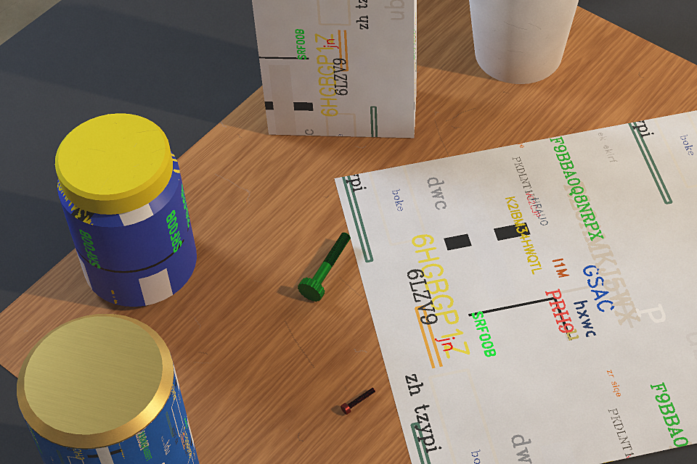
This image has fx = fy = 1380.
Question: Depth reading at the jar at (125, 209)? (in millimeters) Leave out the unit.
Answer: 677

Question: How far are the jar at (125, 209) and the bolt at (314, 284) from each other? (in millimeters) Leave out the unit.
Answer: 114

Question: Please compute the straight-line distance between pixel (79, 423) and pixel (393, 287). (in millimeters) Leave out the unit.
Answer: 233

